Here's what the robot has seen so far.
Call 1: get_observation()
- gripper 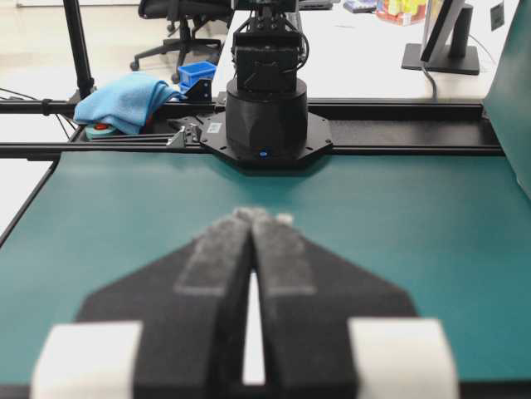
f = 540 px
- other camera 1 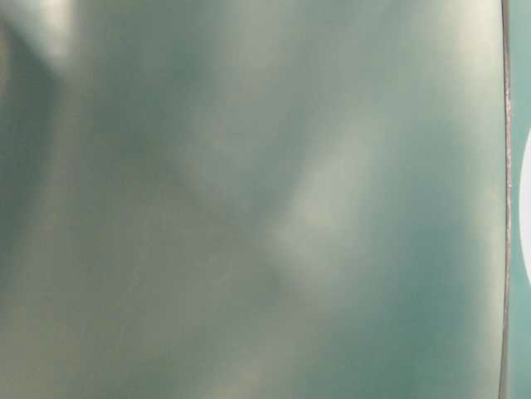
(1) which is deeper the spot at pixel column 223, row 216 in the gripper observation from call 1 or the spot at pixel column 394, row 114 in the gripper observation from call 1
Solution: The spot at pixel column 394, row 114 in the gripper observation from call 1, it's more distant.
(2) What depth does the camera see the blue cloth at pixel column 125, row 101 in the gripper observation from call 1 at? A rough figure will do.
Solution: It's 858 millimetres away.
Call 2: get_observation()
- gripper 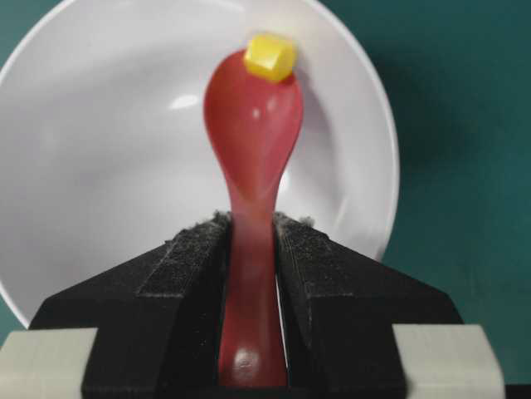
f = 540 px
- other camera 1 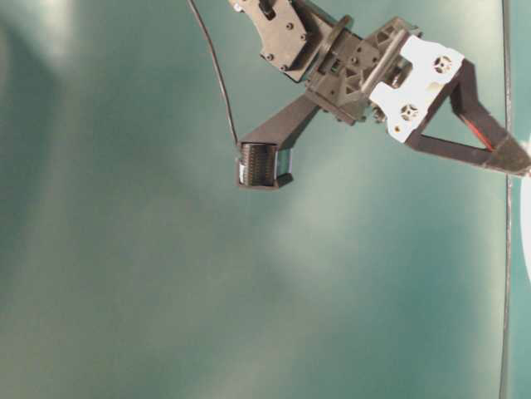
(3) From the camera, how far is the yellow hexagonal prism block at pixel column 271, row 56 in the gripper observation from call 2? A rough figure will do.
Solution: The yellow hexagonal prism block at pixel column 271, row 56 in the gripper observation from call 2 sits about 189 millimetres away.
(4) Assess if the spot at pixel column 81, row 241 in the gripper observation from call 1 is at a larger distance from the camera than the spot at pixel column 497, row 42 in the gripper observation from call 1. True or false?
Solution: False
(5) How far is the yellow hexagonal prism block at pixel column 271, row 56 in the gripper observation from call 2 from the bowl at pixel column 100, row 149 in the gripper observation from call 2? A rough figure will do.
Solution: Straight line: 92 millimetres.
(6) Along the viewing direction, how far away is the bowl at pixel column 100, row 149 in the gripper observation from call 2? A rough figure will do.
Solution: Maybe 236 millimetres.
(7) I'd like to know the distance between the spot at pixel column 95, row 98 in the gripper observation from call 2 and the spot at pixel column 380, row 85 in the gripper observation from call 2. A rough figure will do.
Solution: 120 millimetres
